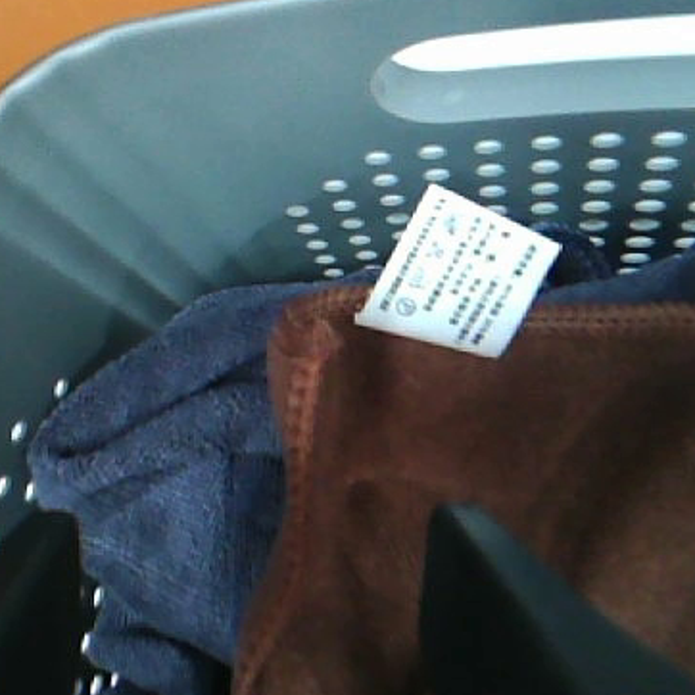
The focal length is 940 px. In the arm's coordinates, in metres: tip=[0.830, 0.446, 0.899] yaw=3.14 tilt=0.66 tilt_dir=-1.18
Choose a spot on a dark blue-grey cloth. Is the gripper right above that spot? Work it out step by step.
Dark blue-grey cloth: at (158, 486)
Where the gripper would land: (323, 572)
Gap right in the image ~ -0.034 m
Gap up in the image ~ 0.016 m
Image right, in the arm's axes = (cos(yaw), sin(yaw)) = (cos(3.14), sin(3.14)) = (-1.000, 0.002)
Image up, in the arm's axes = (-sin(yaw), cos(yaw)) = (-0.002, -1.000)
Move = gap right * image right + gap up * image up = -0.034 * (-1.000, 0.002) + 0.016 * (-0.002, -1.000) = (0.034, -0.016) m
New position = tip + move = (0.830, 0.446) + (0.034, -0.016) = (0.864, 0.430) m
Length of the move = sqrt(0.034**2 + (-0.016)**2) = 0.038 m
Lined up (within 0.02 m)? 0.038 >= 0.02, so no
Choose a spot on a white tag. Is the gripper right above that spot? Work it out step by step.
White tag: at (454, 271)
Where the gripper would land: (323, 572)
Gap right in the image ~ 0.025 m
Gap up in the image ~ 0.055 m
Image right, in the arm's axes = (cos(yaw), sin(yaw)) = (cos(3.14), sin(3.14)) = (-1.000, 0.002)
Image up, in the arm's axes = (-sin(yaw), cos(yaw)) = (-0.002, -1.000)
Move = gap right * image right + gap up * image up = 0.025 * (-1.000, 0.002) + 0.055 * (-0.002, -1.000) = (-0.025, -0.055) m
New position = tip + move = (0.830, 0.446) + (-0.025, -0.055) = (0.805, 0.391) m
Length of the move = sqrt((-0.025)**2 + (-0.055)**2) = 0.060 m
Lined up (within 0.02 m)? 0.060 >= 0.02, so no
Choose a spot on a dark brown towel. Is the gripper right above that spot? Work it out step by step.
Dark brown towel: at (596, 465)
Where the gripper would land: (323, 572)
Gap right in the image ~ 0.049 m
Gap up in the image ~ 0.020 m
Image right, in the arm's axes = (cos(yaw), sin(yaw)) = (cos(3.14), sin(3.14)) = (-1.000, 0.002)
Image up, in the arm's axes = (-sin(yaw), cos(yaw)) = (-0.002, -1.000)
Move = gap right * image right + gap up * image up = 0.049 * (-1.000, 0.002) + 0.020 * (-0.002, -1.000) = (-0.049, -0.020) m
New position = tip + move = (0.830, 0.446) + (-0.049, -0.020) = (0.781, 0.426) m
Length of the move = sqrt((-0.049)**2 + (-0.020)**2) = 0.053 m
Lined up (within 0.02 m)? 0.053 >= 0.02, so no
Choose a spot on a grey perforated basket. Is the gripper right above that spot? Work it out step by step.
Grey perforated basket: at (118, 158)
Where the gripper would land: (323, 572)
Gap right in the image ~ -0.030 m
Gap up in the image ~ 0.071 m
Image right, in the arm's axes = (cos(yaw), sin(yaw)) = (cos(3.14), sin(3.14)) = (-1.000, 0.002)
Image up, in the arm's axes = (-sin(yaw), cos(yaw)) = (-0.002, -1.000)
Move = gap right * image right + gap up * image up = -0.030 * (-1.000, 0.002) + 0.071 * (-0.002, -1.000) = (0.030, -0.071) m
New position = tip + move = (0.830, 0.446) + (0.030, -0.071) = (0.860, 0.375) m
Length of the move = sqrt(0.030**2 + (-0.071)**2) = 0.077 m
Lined up (within 0.02 m)? 0.077 >= 0.02, so no
